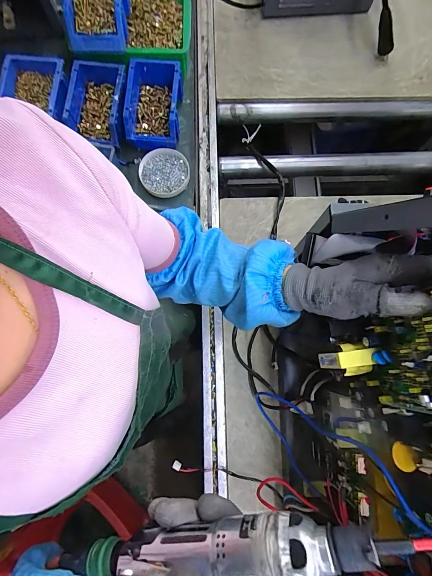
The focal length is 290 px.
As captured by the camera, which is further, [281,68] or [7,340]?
[281,68]

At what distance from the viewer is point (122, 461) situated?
0.274m

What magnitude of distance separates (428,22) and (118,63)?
0.812 meters

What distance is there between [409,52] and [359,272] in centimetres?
81.2

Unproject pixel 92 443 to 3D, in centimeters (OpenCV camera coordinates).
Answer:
(-10.5, 13.2, 24.7)

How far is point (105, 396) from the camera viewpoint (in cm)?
25.0

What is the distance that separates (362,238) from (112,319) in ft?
0.826

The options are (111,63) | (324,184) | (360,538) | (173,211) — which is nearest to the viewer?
(360,538)

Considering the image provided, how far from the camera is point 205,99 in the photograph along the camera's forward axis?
68.6 centimetres

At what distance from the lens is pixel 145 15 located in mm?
620

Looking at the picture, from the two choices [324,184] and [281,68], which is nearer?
[281,68]

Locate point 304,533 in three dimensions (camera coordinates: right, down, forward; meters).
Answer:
(0.057, 0.160, 0.189)

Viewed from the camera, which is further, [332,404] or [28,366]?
[332,404]

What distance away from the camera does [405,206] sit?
0.707 ft

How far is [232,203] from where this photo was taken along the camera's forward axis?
62.6cm

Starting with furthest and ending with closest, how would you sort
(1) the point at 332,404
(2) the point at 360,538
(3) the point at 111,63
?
(3) the point at 111,63, (1) the point at 332,404, (2) the point at 360,538

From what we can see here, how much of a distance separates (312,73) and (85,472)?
0.876 meters

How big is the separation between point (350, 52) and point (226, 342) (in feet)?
2.523

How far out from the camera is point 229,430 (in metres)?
0.538

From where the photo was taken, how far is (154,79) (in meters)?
0.611

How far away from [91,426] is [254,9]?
95.9cm

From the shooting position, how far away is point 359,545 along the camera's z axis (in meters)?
0.176

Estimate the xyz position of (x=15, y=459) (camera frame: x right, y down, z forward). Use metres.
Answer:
(-0.138, 0.118, 0.201)
